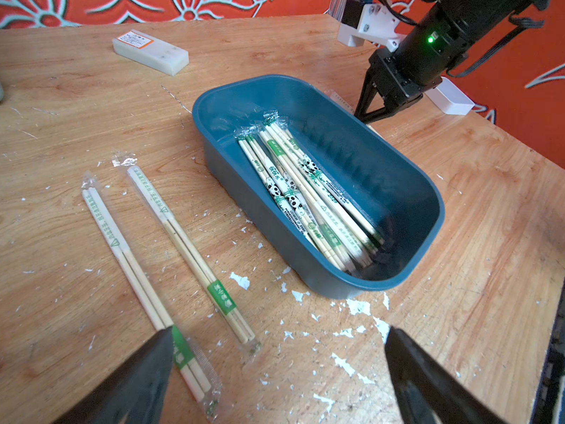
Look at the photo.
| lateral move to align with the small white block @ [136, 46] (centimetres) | left by 21.0 |
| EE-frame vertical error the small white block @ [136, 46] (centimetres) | up by 12.6 |
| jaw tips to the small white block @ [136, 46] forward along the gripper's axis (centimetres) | 35.3 |
